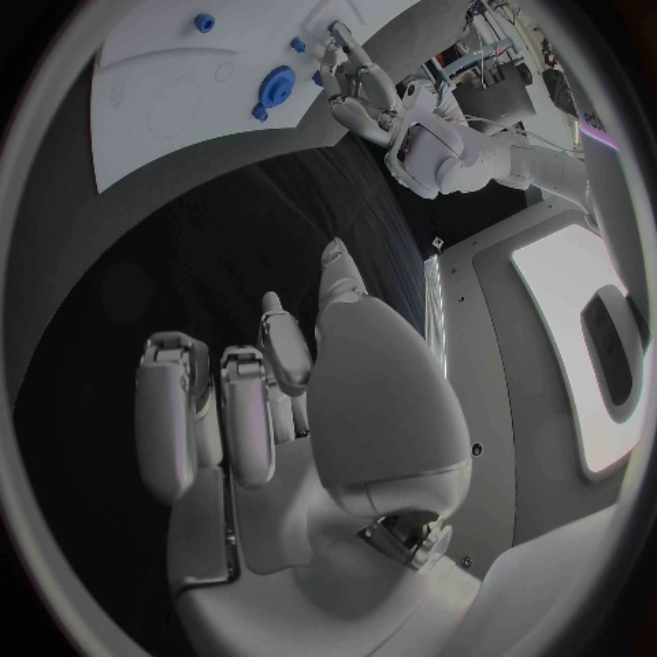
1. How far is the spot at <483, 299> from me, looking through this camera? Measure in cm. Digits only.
165
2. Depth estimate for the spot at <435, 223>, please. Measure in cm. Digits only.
268
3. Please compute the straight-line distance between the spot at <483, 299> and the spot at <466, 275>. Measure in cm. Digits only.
57
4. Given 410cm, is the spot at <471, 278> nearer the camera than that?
yes
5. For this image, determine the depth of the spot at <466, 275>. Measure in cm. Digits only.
210
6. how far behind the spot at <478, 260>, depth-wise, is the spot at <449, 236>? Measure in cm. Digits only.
64
